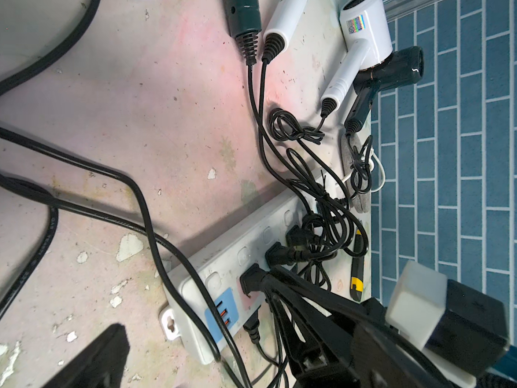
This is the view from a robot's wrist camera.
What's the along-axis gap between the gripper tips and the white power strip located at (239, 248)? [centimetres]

12.0

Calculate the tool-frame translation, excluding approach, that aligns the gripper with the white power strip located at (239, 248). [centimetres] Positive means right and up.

-0.3, -6.6

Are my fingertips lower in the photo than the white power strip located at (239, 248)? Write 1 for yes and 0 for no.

1

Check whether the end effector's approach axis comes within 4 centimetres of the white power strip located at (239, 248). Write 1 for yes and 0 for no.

0

